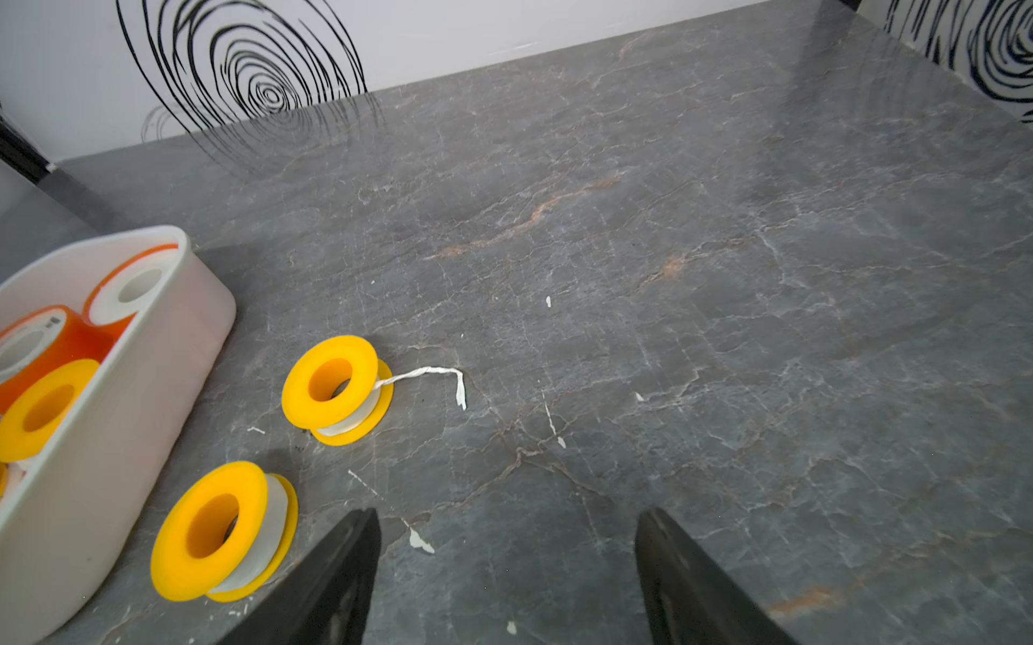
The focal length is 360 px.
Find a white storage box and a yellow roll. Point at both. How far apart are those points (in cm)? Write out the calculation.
White storage box: pixel (84, 466), depth ≈ 18.2 cm
Yellow roll: pixel (253, 525), depth ≈ 17.3 cm
Gap in the image plane ≈ 9.5 cm
Depth gap = 18.2 - 17.3 = 0.9 cm
Distance = √(gap in the image plane² + depth gap²) = √(9.5² + 0.9²) = 9.5 cm
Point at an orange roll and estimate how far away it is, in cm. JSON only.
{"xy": [124, 294], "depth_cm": 25.7}
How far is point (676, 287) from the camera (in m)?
0.232
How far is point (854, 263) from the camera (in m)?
0.218
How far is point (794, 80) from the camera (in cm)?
32.9
